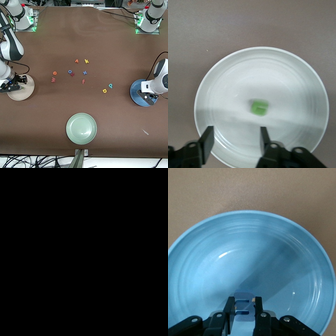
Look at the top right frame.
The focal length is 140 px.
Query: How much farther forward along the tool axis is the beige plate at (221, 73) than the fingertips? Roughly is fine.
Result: 0.05 metres
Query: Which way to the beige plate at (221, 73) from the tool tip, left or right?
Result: left
